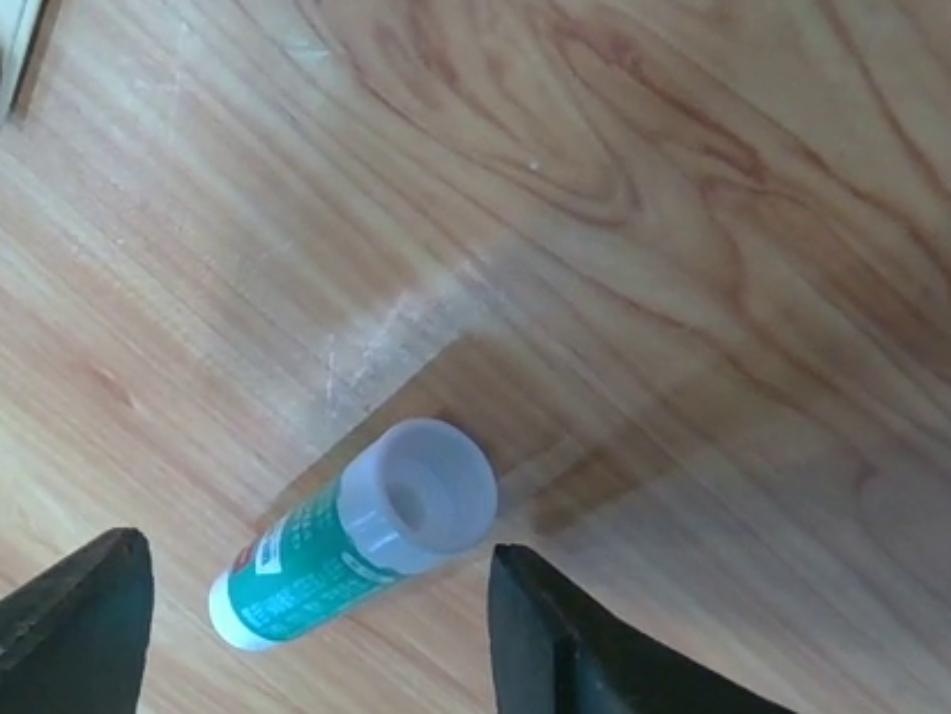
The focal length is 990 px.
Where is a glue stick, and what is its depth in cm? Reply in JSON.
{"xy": [408, 507], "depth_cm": 13.3}
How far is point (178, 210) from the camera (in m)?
0.14
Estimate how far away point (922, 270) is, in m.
0.09
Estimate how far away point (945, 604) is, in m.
0.12
